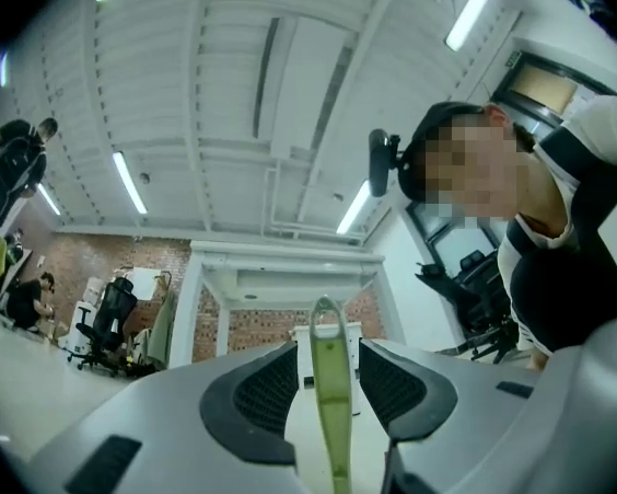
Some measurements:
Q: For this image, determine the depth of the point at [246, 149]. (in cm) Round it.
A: Around 225 cm.
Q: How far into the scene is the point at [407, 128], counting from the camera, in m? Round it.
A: Around 2.01 m.
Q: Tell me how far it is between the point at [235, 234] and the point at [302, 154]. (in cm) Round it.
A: Around 203 cm.
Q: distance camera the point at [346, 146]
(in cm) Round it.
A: Around 230 cm.
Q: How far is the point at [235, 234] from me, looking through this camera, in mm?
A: Around 3316 mm.
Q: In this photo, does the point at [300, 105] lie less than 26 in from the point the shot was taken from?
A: No.
